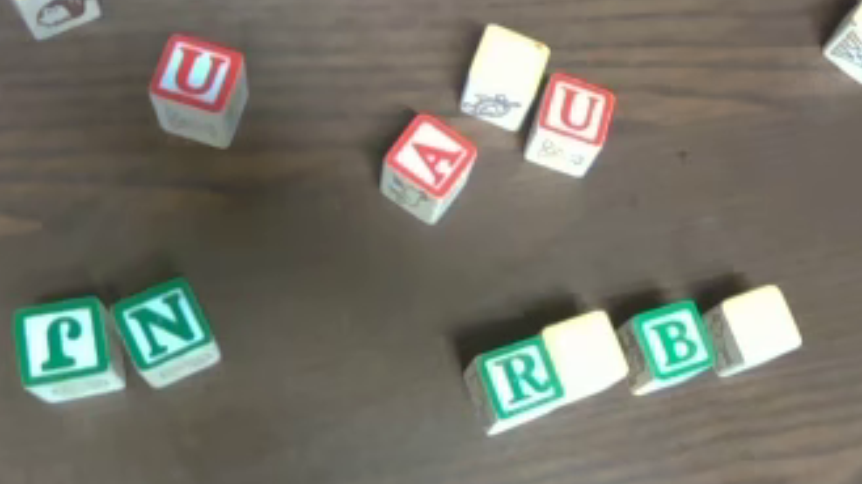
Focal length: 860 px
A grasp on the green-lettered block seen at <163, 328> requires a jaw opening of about 2.9 cm.
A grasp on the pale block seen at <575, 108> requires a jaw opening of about 3.1 cm.
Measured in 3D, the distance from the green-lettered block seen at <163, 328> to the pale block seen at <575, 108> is 19.6 cm.
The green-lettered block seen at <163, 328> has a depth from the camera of 31.6 cm.
